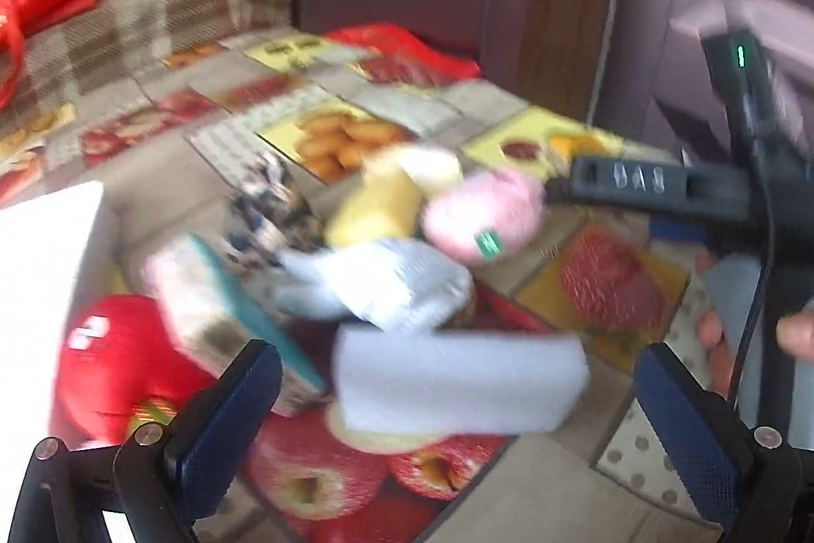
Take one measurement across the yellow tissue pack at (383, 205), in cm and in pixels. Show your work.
True size ≈ 4.8 cm
Opposite edges: (335, 214), (423, 199)
Size in pixels = √((423 − 335)² + (214 − 199)²) = 89 px
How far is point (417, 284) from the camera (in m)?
0.163
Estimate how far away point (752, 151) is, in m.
0.135
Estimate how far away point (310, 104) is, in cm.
39.9
